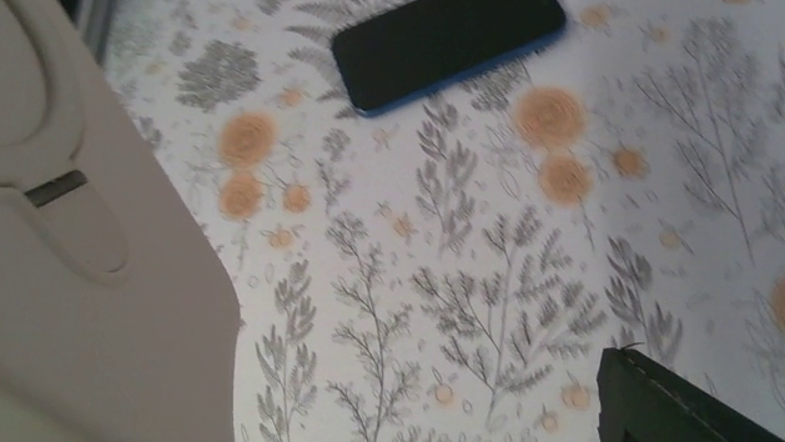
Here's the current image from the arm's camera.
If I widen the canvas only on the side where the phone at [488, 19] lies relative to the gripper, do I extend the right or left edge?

Right

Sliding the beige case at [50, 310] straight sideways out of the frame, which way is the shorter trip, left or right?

Left

